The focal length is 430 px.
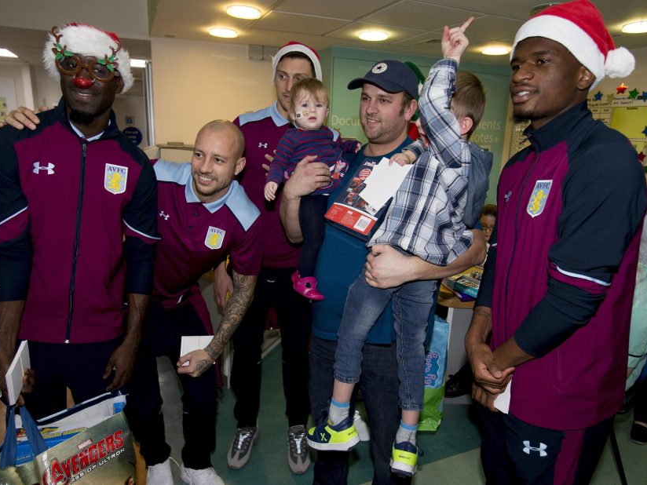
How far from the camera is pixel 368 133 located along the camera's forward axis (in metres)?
1.68

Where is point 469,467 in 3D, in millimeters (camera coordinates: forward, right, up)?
(2630, 894, -1379)

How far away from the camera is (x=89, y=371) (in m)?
1.80

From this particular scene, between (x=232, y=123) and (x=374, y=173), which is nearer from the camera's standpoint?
(x=374, y=173)

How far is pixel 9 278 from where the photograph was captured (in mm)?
1601

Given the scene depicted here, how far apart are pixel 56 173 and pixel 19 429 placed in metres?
0.89

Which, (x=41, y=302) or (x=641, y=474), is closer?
(x=41, y=302)

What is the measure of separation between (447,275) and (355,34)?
4394 mm

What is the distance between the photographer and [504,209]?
153 cm

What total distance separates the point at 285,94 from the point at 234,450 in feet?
6.85

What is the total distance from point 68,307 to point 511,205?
5.58 ft

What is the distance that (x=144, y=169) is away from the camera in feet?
5.93

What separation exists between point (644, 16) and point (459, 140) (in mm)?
3742

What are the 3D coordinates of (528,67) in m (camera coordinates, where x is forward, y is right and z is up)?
(1.33, 0.64, 0.55)

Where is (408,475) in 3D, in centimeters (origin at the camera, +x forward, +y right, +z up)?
(163, 32, -88)

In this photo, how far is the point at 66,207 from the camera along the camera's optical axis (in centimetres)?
164

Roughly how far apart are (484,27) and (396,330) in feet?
13.0

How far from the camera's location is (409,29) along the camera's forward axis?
188 inches

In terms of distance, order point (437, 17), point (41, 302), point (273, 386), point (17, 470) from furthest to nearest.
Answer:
point (437, 17), point (273, 386), point (41, 302), point (17, 470)

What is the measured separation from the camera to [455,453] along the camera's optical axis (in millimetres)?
2760

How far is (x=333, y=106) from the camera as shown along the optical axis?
620cm

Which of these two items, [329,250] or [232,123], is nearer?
[329,250]

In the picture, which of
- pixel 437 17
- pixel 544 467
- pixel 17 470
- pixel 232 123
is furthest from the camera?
pixel 437 17
